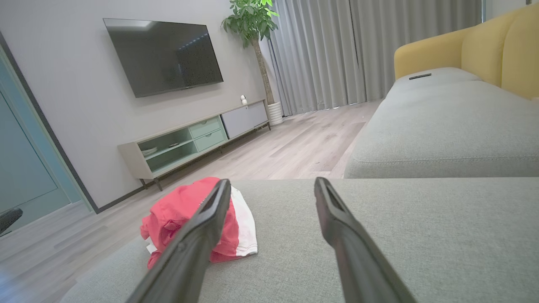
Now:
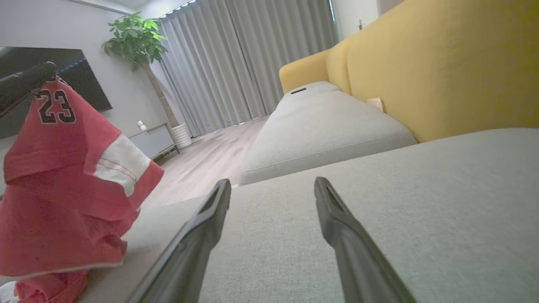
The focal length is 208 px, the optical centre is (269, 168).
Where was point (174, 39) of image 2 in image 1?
[284, 16]
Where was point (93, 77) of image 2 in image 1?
[212, 51]
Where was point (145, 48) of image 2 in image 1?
[257, 25]
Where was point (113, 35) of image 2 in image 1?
[232, 12]
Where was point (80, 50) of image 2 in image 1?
[205, 26]
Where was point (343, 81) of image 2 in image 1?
[490, 69]
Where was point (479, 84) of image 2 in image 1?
out of view
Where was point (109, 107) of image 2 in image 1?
[221, 79]
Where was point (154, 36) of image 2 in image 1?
[267, 13]
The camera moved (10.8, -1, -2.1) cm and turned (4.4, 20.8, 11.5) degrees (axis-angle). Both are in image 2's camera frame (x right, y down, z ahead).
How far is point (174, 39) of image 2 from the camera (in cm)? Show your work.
Match in image 1: (284, 16)
Lens distortion: small
With the camera's turn undone = (284, 16) rotated by (-4.4, -20.8, -11.5) degrees = (178, 38)
Parallax in x = 178 − 174 = 4 px, too small to triangulate
Depth by eye ≈ 350.0 cm
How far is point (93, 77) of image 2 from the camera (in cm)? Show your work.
Match in image 1: (212, 51)
Lens distortion: too large to triangulate
Depth by eye ≈ 237.5 cm
